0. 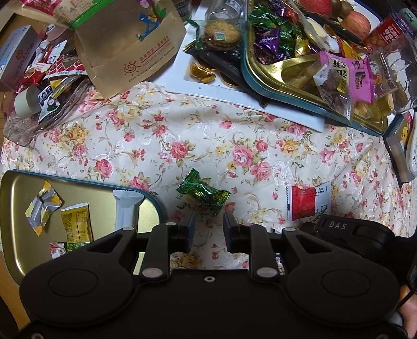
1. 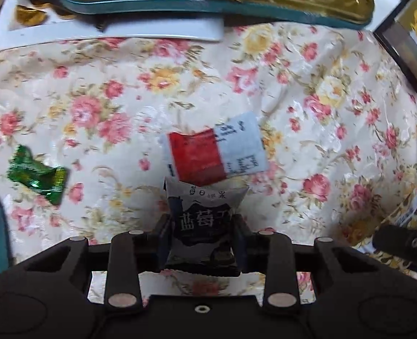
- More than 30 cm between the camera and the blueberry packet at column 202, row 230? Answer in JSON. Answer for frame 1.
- {"estimate": false}
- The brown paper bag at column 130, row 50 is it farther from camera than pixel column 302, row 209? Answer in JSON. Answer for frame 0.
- {"estimate": false}
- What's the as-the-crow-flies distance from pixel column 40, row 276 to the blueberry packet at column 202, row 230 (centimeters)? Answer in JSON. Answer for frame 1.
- {"estimate_cm": 10.5}
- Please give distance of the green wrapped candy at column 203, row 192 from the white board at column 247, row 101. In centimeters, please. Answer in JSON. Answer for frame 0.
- {"estimate_cm": 12.8}
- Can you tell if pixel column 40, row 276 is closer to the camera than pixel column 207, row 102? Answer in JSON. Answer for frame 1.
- {"estimate": true}
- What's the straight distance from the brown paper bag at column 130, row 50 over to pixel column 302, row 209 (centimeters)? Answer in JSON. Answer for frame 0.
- {"estimate_cm": 30.9}
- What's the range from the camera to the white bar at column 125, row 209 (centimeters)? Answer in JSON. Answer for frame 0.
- {"estimate_cm": 21.3}
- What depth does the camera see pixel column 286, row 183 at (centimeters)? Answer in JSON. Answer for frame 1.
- {"estimate_cm": 21.9}
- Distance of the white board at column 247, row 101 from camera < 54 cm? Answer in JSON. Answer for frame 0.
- {"estimate": true}
